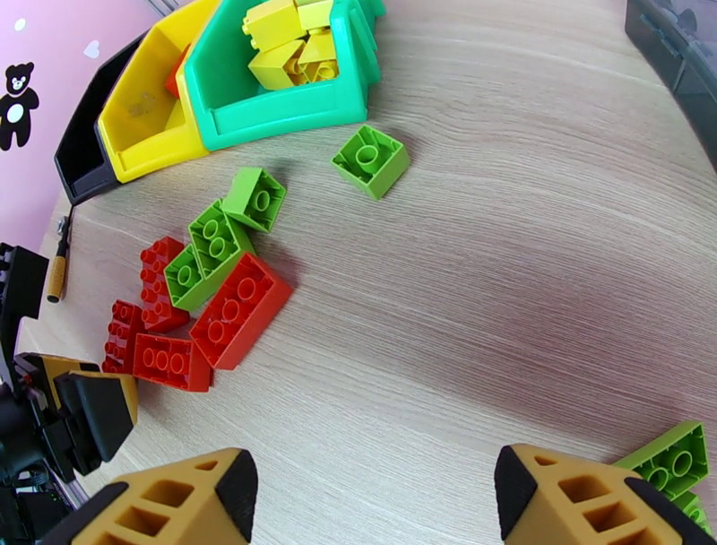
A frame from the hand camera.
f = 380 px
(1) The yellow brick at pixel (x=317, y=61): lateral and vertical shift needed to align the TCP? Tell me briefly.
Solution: The offset is 0.039m left and 0.118m up.
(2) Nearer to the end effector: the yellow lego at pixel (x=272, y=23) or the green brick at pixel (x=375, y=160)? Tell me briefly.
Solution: Looks like the green brick.
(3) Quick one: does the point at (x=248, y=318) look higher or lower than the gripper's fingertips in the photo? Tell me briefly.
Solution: The point at (x=248, y=318) is higher in the photo.
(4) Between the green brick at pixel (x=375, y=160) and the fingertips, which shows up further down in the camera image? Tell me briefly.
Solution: In the camera image, the fingertips appear further down.
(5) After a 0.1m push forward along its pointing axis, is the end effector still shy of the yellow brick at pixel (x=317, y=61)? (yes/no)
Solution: Yes
